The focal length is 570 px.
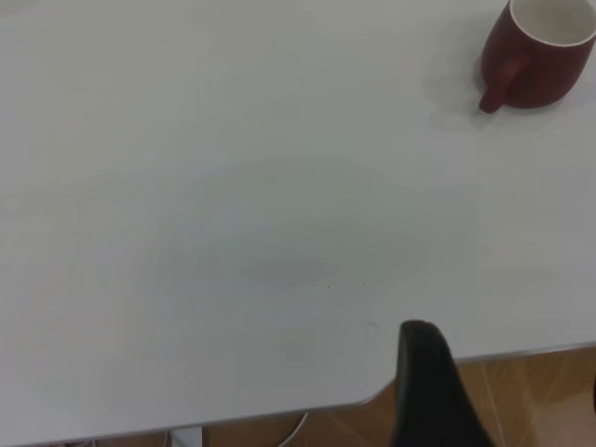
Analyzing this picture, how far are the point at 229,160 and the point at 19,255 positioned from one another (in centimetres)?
20.6

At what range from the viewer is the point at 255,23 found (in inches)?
24.66

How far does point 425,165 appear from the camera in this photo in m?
0.547

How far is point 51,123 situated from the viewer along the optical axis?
571mm

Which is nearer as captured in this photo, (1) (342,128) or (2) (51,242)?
(2) (51,242)

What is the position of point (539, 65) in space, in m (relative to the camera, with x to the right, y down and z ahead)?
(0.210, -0.147, 0.514)

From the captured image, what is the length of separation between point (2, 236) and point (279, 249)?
0.250 meters

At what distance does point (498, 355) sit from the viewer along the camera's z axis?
469mm

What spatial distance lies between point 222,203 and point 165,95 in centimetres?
14.1

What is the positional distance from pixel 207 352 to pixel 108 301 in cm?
9.8

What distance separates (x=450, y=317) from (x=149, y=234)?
27.5 cm

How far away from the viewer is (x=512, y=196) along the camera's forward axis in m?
0.532

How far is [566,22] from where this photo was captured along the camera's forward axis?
20.08 inches

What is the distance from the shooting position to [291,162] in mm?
550

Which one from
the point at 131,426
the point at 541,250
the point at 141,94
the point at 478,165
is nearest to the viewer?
the point at 131,426

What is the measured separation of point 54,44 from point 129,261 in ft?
0.901

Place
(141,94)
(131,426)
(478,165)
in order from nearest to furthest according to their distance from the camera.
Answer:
1. (131,426)
2. (478,165)
3. (141,94)

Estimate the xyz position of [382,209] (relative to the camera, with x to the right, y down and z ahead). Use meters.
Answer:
(0.072, -0.019, 0.527)

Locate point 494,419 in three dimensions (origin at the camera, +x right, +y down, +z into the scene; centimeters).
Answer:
(49.1, 49.1, 149.1)

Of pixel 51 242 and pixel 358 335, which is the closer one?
pixel 358 335

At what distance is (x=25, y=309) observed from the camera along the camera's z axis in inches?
19.25

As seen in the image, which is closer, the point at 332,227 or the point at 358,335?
the point at 358,335

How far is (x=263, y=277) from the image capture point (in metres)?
0.500
